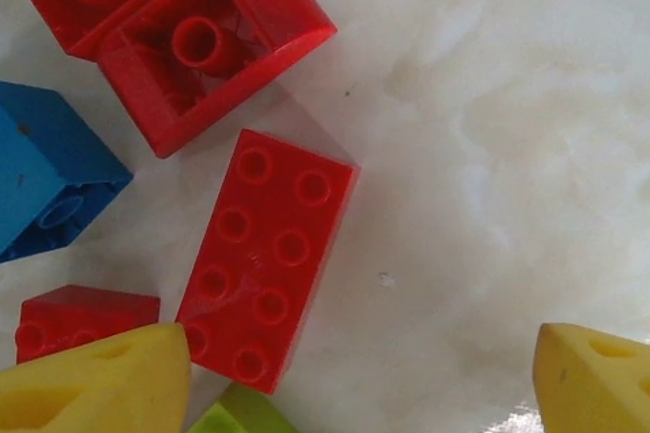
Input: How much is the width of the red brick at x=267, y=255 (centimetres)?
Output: 3.1 cm.
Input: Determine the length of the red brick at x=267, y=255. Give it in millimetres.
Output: 62 mm.
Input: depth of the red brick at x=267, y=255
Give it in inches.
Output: 5.4 in.
